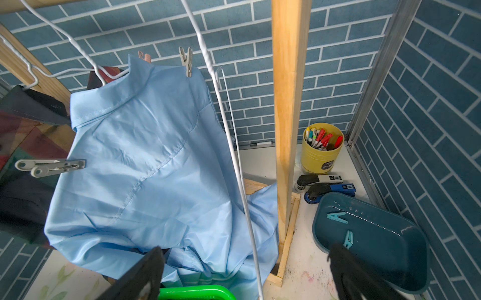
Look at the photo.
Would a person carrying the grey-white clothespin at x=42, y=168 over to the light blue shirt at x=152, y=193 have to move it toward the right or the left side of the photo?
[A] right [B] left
A
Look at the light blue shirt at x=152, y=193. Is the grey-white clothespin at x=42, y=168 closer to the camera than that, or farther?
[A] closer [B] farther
A
